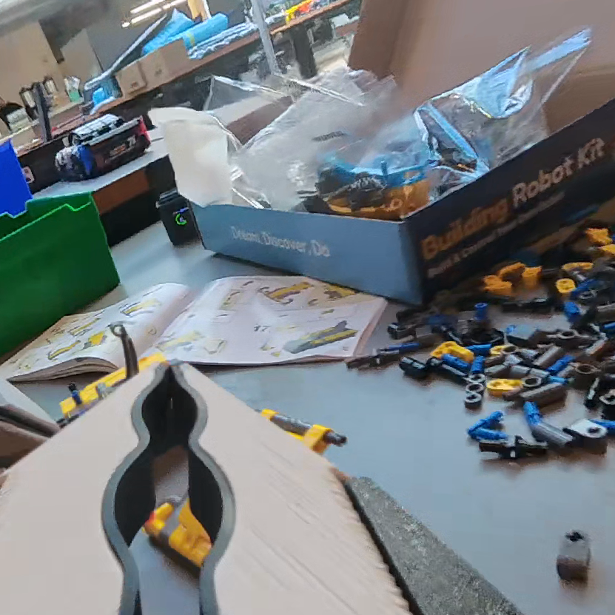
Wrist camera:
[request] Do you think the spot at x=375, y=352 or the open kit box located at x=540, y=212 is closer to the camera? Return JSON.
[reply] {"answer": "spot at x=375, y=352"}
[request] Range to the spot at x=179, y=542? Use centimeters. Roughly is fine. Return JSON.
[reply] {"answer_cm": 23}
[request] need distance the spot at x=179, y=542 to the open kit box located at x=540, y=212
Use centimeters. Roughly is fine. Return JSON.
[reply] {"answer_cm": 31}
